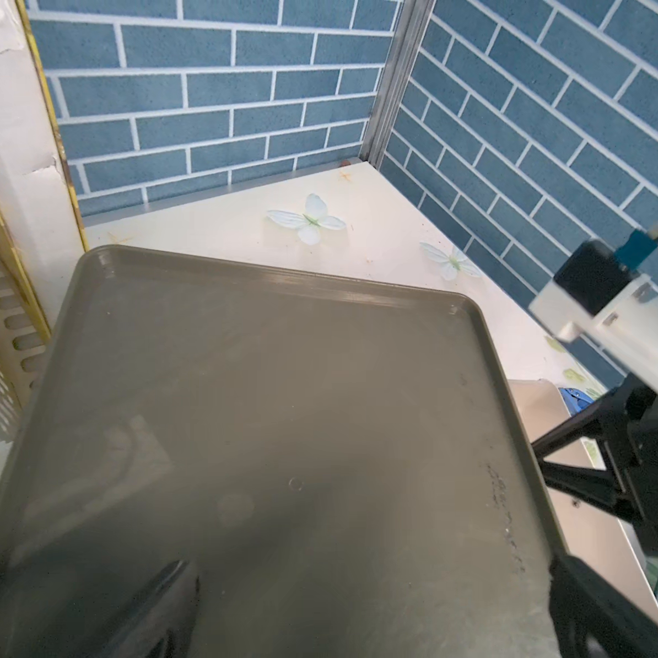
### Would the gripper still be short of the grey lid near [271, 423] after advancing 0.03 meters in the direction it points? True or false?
True.

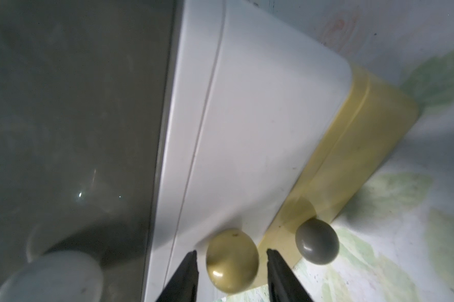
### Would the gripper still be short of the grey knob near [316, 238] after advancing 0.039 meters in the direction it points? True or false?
False.

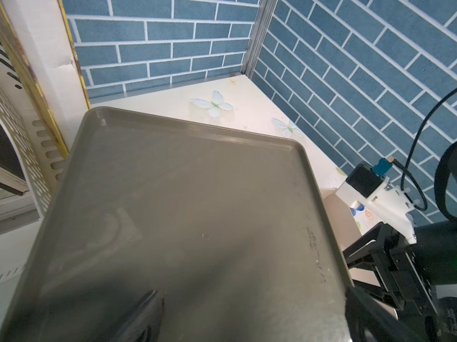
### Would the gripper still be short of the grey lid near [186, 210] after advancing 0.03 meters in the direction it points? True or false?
True.

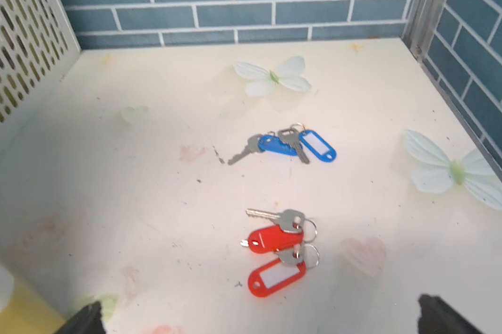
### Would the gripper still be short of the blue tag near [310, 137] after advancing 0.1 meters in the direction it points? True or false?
True.

